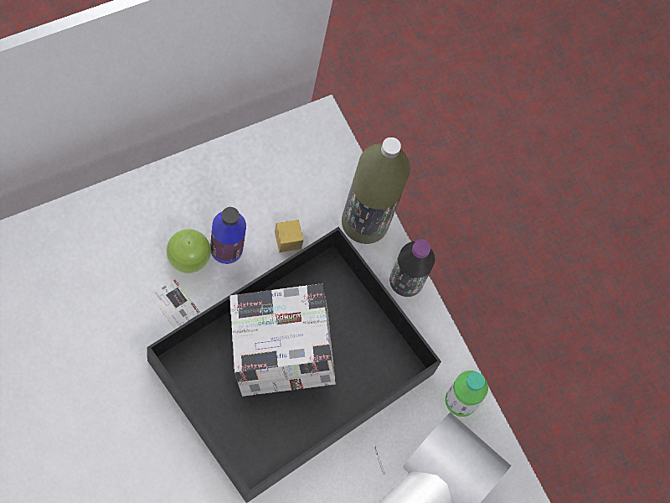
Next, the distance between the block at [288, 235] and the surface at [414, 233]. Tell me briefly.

They're about 3.0 feet apart.

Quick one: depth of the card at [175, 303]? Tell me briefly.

About 7.9 feet from the camera.

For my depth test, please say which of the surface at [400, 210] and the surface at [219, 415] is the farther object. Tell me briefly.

The surface at [400, 210] is the farther one.

